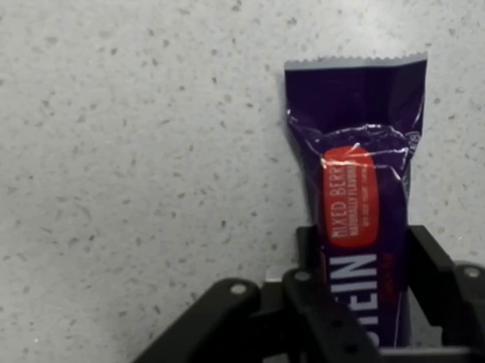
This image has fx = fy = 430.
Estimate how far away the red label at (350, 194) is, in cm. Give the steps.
Physical size: about 3.6 cm
Endpoints: (347, 146), (354, 247)
Size in the image = sqrt((354 - 347)^2 + (247 - 146)^2) = 101 px
Distance = focal length * physical size / size in the image = 430 * 3.6 / 101 = 15.3 cm
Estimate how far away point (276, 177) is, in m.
0.166
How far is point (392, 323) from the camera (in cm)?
16.2
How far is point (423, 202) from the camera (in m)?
0.171
